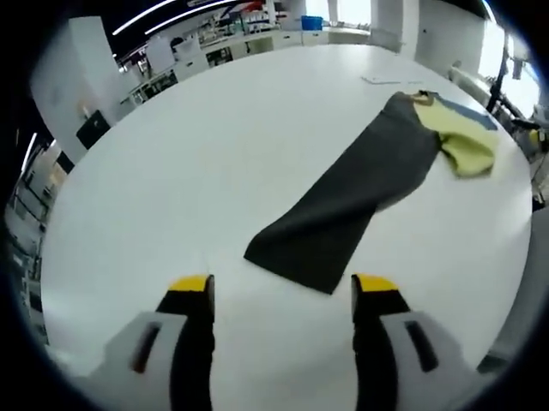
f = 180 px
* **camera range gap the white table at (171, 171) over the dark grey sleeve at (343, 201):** 75 mm
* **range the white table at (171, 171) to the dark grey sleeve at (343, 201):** 263 mm
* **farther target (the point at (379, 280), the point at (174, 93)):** The point at (174, 93)
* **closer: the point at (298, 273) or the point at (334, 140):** The point at (298, 273)
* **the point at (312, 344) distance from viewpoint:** 120 mm
